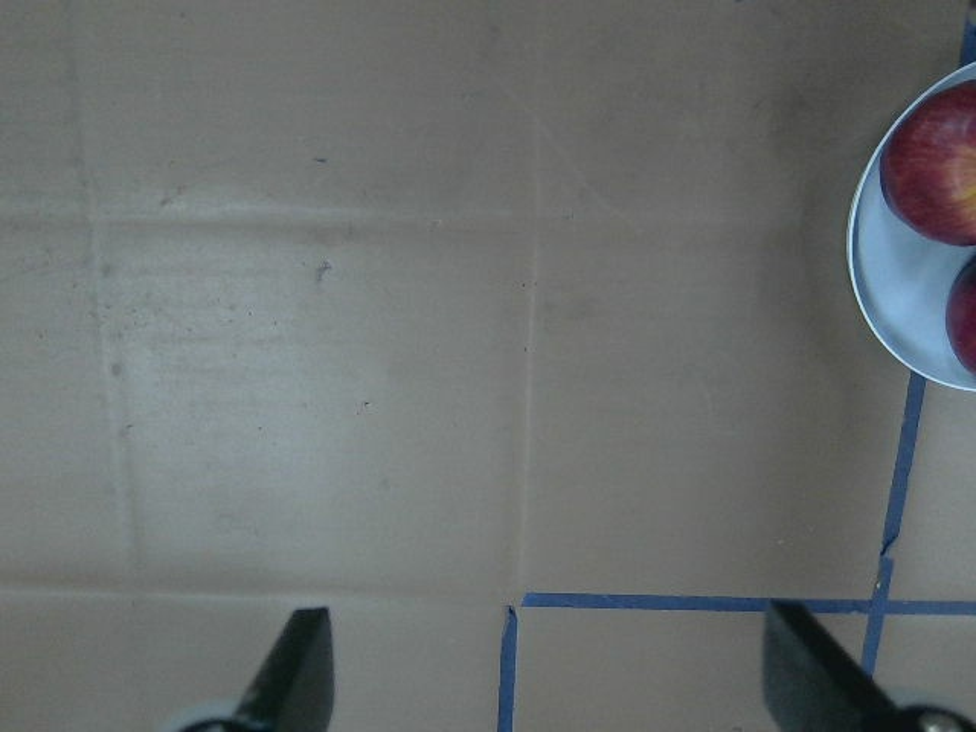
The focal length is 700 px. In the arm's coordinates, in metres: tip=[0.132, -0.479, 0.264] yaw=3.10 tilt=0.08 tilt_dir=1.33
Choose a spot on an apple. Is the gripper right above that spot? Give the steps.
Apple: at (931, 153)
Spot straight below the gripper: (519, 387)
Gap right in the picture ≈ 0.195 m
Gap up in the picture ≈ 0.123 m
Picture right, in the arm's axes = (cos(yaw), sin(yaw)) = (cos(3.10), sin(3.10)) = (-0.999, 0.042)
Picture up, in the arm's axes = (-sin(yaw), cos(yaw)) = (-0.042, -0.999)
Move = gap right × picture right + gap up × picture up = 0.195 × (-0.999, 0.042) + 0.123 × (-0.042, -0.999) = (-0.200, -0.115) m
Target = tip + move = (0.132, -0.479) + (-0.200, -0.115) = (-0.068, -0.594) m
Length of the move = √((-0.200)² + (-0.115)²) = 0.231 m
Lined up (within 0.02 m)? 0.231 ≥ 0.02, so no
